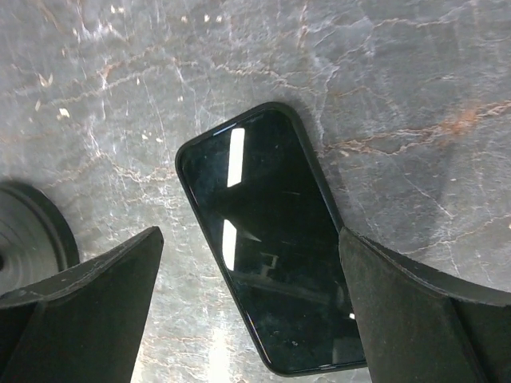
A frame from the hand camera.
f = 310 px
From the end effector fingertips to the phone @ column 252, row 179 it is 0.034 metres.
